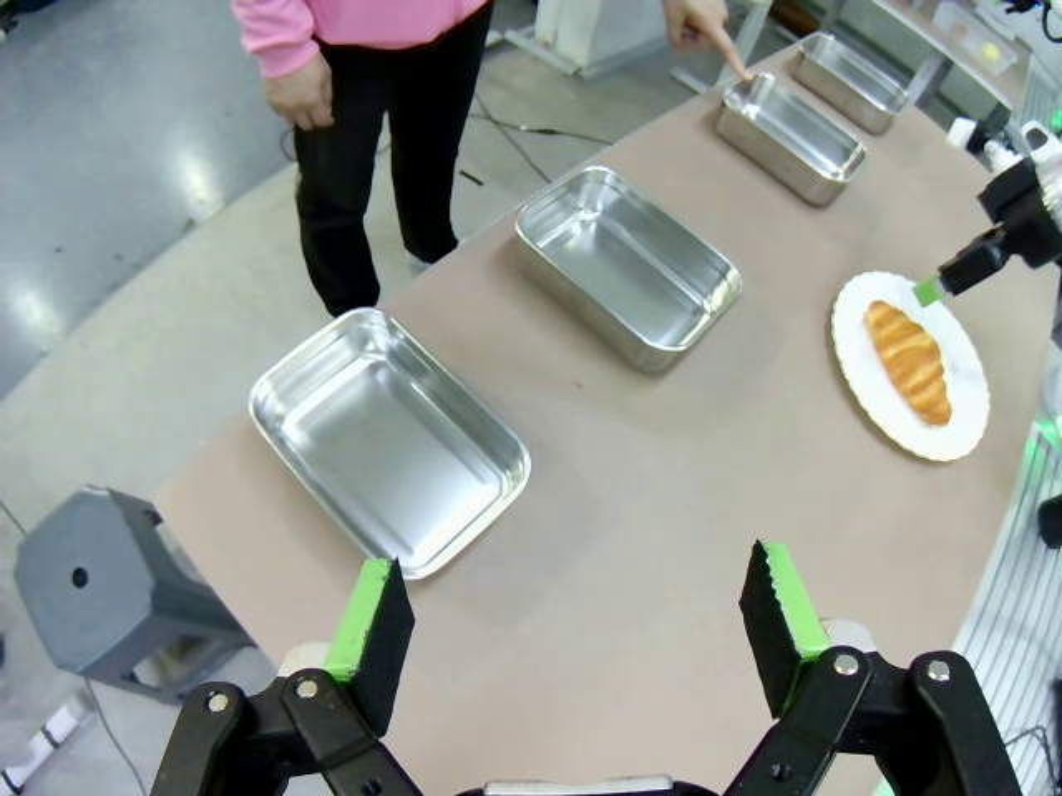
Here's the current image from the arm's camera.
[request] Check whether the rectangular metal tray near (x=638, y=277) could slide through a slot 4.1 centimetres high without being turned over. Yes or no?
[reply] No
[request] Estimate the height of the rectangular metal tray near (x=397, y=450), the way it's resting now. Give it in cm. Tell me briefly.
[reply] The rectangular metal tray near (x=397, y=450) stands 5.1 centimetres high.
